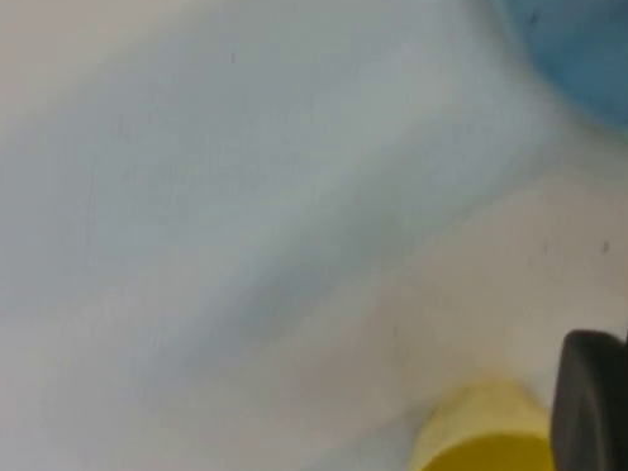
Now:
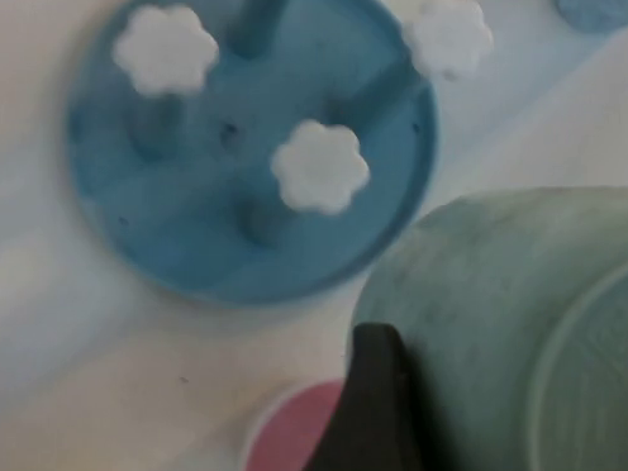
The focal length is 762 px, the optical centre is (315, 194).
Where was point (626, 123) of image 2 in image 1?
out of view
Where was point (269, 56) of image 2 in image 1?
out of view
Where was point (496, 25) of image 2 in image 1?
out of view
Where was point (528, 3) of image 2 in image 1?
out of view
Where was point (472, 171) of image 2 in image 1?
out of view
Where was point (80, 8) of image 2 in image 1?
out of view
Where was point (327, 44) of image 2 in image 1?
out of view
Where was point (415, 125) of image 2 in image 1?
out of view
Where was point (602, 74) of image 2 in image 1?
out of view
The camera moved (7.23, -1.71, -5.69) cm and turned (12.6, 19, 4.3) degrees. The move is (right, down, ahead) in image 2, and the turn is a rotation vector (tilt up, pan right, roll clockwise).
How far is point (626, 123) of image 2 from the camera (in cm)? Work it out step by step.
In image 1: out of view, so can't triangulate
Estimated depth ≈ 46.5 cm
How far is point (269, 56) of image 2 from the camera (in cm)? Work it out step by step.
In image 1: out of view, so can't triangulate
Estimated depth ≈ 43.5 cm
